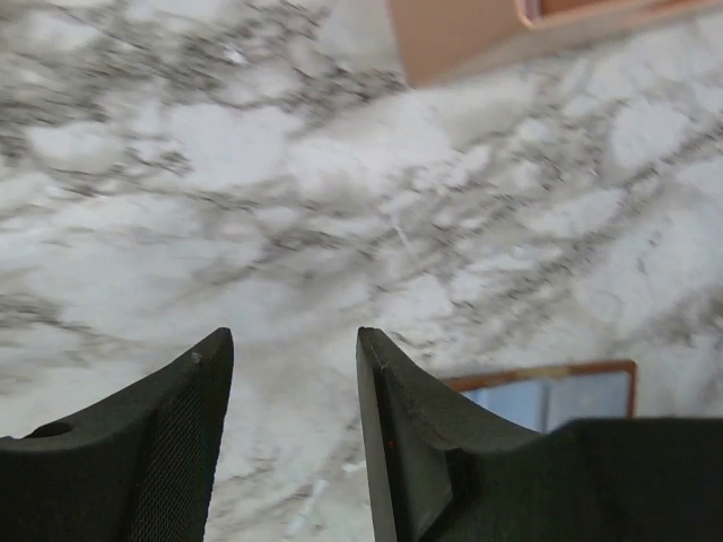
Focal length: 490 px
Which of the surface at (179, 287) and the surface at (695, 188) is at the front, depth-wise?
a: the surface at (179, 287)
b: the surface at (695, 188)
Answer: a
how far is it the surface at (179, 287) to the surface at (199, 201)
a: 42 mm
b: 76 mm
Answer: a
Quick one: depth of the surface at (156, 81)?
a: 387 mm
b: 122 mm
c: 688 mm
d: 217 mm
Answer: d
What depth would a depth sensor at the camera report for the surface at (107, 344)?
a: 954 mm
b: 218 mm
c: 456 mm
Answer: b
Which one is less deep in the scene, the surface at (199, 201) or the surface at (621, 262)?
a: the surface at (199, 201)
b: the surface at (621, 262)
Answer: a
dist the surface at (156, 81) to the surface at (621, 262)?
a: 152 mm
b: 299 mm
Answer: b
